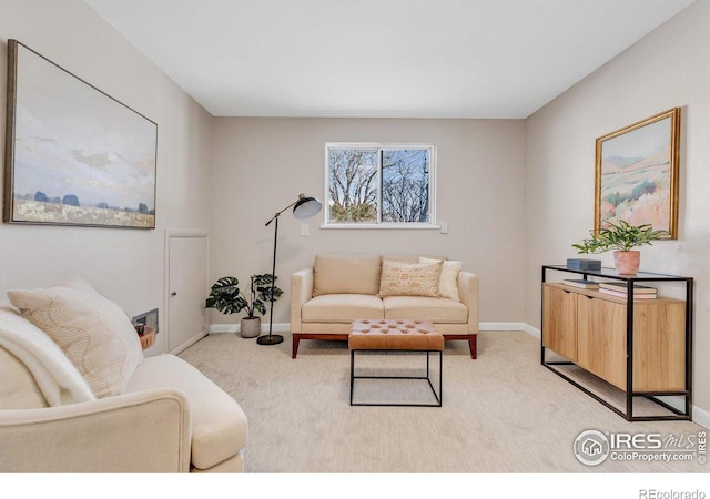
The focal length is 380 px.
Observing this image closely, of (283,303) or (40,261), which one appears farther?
(283,303)

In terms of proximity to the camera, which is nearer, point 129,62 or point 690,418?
point 690,418

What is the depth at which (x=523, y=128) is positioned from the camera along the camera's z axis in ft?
13.9

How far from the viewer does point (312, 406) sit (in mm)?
2311

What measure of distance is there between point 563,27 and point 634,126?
82 centimetres

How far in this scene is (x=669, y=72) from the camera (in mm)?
2299

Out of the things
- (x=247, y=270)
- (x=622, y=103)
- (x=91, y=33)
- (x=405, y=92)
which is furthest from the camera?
(x=247, y=270)

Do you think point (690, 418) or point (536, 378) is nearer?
point (690, 418)

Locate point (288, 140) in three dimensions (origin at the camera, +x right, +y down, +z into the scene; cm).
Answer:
(-73, -121, 422)

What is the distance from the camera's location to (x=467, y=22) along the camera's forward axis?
2373mm

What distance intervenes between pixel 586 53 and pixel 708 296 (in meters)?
1.83

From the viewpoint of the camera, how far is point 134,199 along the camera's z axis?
8.69 ft

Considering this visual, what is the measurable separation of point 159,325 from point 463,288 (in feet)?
8.46

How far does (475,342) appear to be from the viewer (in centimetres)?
325

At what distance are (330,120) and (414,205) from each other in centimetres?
134

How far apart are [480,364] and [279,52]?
287cm

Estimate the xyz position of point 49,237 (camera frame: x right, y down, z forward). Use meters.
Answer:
(-1.55, -0.06, 1.92)

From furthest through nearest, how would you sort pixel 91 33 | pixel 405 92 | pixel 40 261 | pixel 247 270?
pixel 247 270 → pixel 405 92 → pixel 91 33 → pixel 40 261

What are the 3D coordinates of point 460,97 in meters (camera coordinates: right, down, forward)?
(1.00, -1.43, 3.58)

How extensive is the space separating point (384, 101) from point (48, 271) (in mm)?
2984

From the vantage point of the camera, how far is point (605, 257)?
9.47 ft

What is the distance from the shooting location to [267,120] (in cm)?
422

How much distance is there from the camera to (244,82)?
10.8 feet
